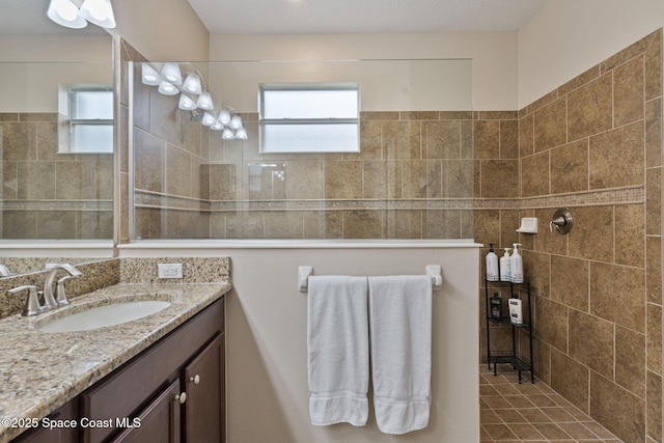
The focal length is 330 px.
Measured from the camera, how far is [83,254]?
146 cm

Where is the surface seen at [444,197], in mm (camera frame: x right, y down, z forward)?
(633, -134, 1851)

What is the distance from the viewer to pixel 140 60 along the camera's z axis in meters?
1.76

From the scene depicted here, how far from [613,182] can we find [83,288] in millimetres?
2731

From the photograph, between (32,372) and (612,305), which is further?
(612,305)

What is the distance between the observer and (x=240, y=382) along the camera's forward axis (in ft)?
5.31

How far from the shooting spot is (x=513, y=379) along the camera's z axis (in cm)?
252

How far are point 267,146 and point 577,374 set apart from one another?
2.53m

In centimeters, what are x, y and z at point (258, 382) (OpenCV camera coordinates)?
(-36, 79, 162)

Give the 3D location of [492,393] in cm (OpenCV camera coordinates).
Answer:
(113, 122, 233)

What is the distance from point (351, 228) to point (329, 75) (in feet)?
3.28

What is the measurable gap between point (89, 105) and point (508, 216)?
9.57ft

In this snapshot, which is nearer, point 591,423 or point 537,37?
point 591,423

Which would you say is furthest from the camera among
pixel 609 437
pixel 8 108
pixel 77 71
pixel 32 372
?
pixel 609 437

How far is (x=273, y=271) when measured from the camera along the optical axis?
5.31 ft

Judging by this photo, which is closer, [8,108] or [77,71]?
[8,108]

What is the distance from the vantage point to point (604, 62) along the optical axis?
1.92 meters

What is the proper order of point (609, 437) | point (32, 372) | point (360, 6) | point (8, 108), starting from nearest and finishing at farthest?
point (32, 372)
point (8, 108)
point (609, 437)
point (360, 6)

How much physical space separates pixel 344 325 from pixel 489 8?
253 cm

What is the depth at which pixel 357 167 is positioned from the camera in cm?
224

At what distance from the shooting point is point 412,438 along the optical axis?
5.28ft

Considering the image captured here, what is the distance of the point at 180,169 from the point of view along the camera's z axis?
205 cm

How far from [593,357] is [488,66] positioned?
229 centimetres
